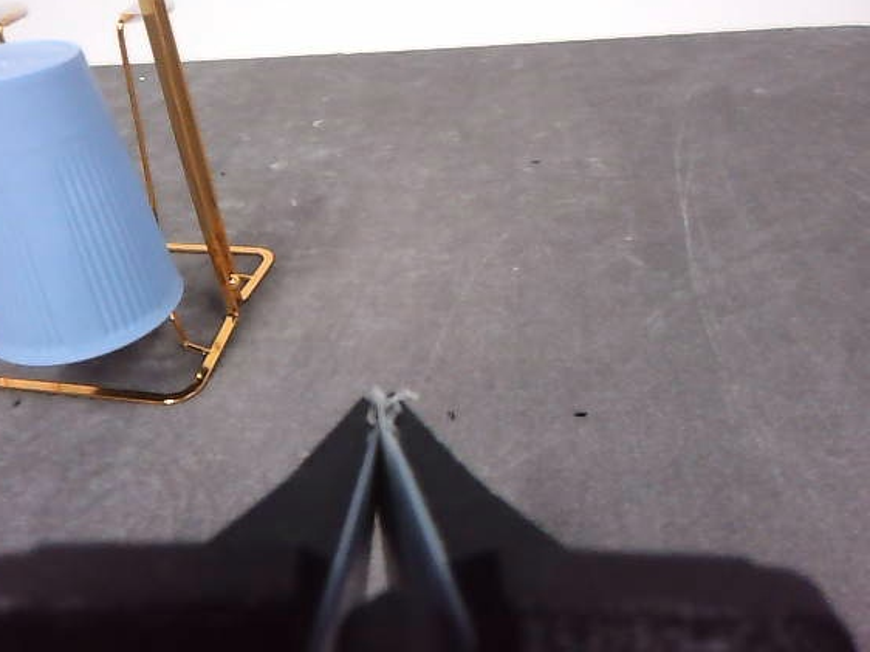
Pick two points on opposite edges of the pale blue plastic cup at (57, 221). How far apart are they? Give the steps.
Real span ≈ 11.9 cm
Endpoints: (8, 44), (95, 356)
Apparent span = √((95 - 8)² + (356 - 44)²) = 324 px
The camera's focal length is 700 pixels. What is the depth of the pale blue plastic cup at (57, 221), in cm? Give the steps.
Depth = focal length × real span / apparent span = 700 × 11.9 / 324 = 25.7 cm
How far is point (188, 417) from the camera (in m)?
0.300
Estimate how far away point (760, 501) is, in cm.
24.6
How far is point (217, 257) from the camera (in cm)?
33.2
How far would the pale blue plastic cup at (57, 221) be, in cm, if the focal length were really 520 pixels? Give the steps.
Depth = focal length × real span / apparent span = 520 × 11.9 / 324 = 19.1 cm
